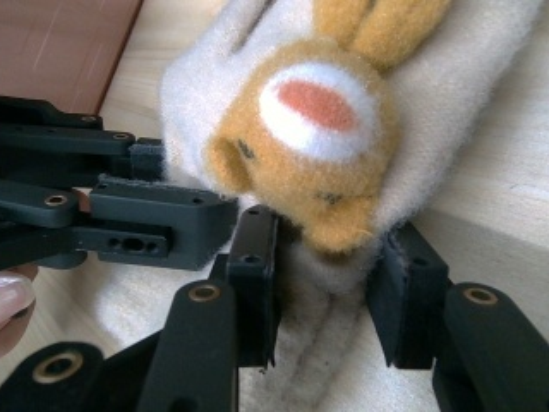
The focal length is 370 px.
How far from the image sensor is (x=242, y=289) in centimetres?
7.2

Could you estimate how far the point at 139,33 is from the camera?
0.226 m

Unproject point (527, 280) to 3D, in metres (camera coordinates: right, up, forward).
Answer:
(0.060, -0.018, 0.087)

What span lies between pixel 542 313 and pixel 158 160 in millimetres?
126

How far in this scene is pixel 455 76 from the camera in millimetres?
91

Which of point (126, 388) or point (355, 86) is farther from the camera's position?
point (355, 86)

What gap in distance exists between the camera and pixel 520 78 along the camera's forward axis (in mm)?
97

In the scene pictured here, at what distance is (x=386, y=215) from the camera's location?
84mm

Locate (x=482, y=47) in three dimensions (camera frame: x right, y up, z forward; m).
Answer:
(0.052, 0.039, 0.091)

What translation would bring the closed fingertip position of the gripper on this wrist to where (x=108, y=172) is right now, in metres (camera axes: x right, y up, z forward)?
(-0.077, 0.020, 0.038)

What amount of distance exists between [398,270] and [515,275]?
0.128ft

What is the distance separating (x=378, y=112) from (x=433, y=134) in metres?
0.016

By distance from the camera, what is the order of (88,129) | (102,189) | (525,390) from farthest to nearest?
(88,129) > (102,189) > (525,390)

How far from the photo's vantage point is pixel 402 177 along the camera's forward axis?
0.094 metres

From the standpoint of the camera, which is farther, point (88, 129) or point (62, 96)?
point (62, 96)

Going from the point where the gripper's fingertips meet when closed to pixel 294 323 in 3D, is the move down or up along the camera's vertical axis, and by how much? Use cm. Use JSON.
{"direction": "down", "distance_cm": 2.5}

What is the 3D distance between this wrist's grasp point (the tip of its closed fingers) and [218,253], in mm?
29

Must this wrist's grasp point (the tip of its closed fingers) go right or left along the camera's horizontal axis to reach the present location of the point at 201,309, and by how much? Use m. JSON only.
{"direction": "left", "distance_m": 0.024}

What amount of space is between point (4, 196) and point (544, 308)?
0.452 ft

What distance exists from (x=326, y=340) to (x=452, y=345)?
0.170 feet

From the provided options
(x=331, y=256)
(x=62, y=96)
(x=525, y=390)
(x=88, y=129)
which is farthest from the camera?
(x=62, y=96)

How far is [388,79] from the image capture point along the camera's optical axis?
0.096 m

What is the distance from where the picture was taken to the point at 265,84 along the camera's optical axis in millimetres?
93

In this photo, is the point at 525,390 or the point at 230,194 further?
the point at 230,194

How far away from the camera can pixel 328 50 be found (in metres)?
0.093

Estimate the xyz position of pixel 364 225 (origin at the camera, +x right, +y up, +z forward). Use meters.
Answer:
(0.020, -0.004, 0.083)
